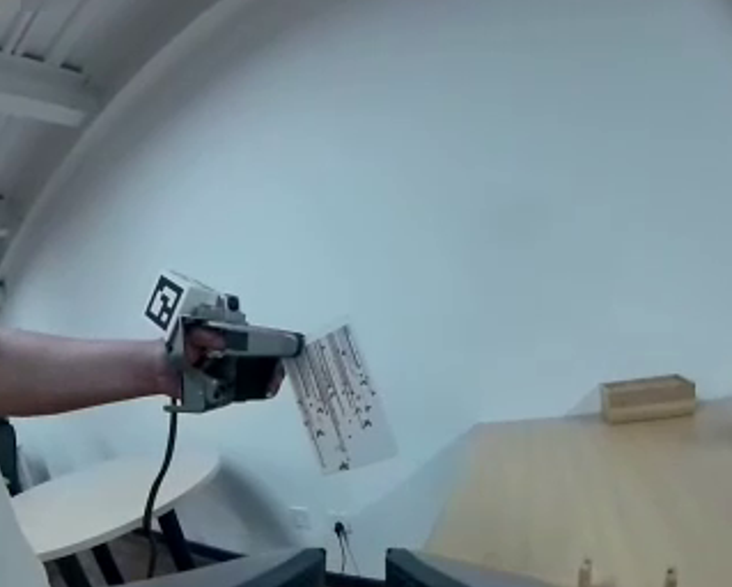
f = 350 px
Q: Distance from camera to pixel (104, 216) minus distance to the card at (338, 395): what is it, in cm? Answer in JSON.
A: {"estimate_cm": 129.4}
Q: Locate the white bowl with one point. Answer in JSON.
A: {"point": null}
